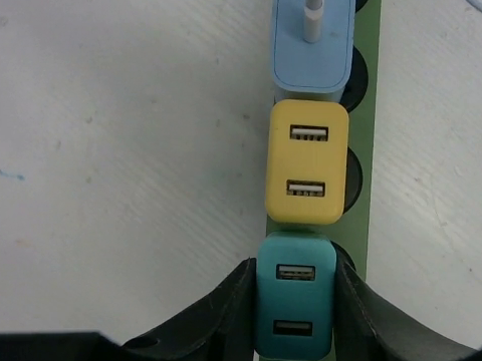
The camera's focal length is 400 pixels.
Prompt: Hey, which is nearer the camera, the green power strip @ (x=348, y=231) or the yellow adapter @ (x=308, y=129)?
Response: Pretty sure it's the yellow adapter.

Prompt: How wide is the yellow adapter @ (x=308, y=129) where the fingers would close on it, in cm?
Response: Just about 2.5 cm.

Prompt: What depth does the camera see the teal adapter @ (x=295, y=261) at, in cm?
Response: The camera is 12.9 cm from the teal adapter @ (x=295, y=261).

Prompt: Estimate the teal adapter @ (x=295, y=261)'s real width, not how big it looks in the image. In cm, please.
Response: Roughly 2.0 cm.

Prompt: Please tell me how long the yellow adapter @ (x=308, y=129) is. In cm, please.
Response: I'd guess 3.9 cm.

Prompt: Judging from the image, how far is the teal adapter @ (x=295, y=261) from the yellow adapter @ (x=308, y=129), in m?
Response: I get 0.043 m.

